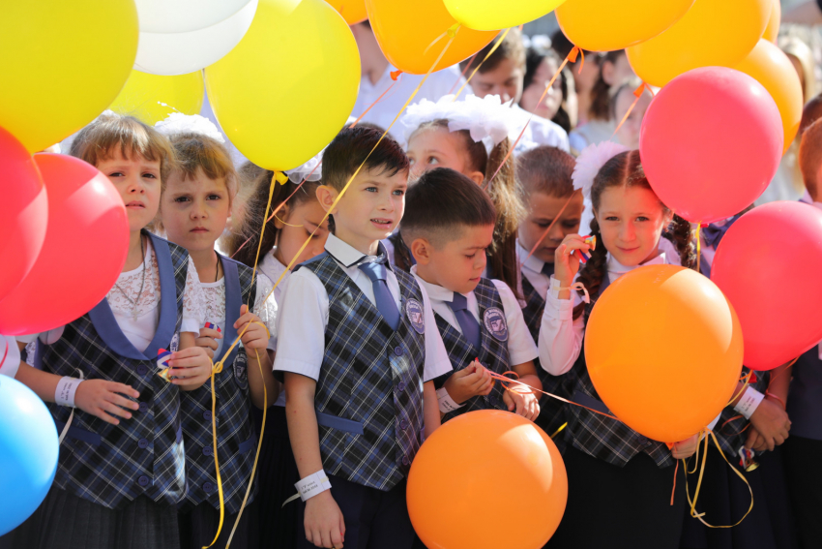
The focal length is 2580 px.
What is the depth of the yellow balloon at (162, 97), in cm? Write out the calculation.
Endpoints: (110, 105), (201, 105)
Real size ≈ 16.4 cm
Size in pixels = 201 - 110 = 91 px
Depth = focal length * real size / size in pixels = 2580 * 16.4 / 91 = 465.0 cm
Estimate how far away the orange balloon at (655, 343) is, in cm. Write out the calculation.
Endpoints: (663, 265), (663, 442)
Real size ≈ 28.9 cm
Size in pixels = 442 - 265 = 177 px
Depth = focal length * real size / size in pixels = 2580 * 28.9 / 177 = 421.3 cm
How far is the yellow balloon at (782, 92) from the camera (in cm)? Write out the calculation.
Endpoints: (761, 38), (784, 152)
Real size ≈ 20.6 cm
Size in pixels = sqrt((784 - 761)^2 + (152 - 38)^2) = 116 px
Depth = focal length * real size / size in pixels = 2580 * 20.6 / 116 = 458.2 cm
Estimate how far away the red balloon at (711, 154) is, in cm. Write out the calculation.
Endpoints: (707, 66), (707, 224)
Real size ≈ 26.0 cm
Size in pixels = 224 - 66 = 158 px
Depth = focal length * real size / size in pixels = 2580 * 26.0 / 158 = 424.6 cm
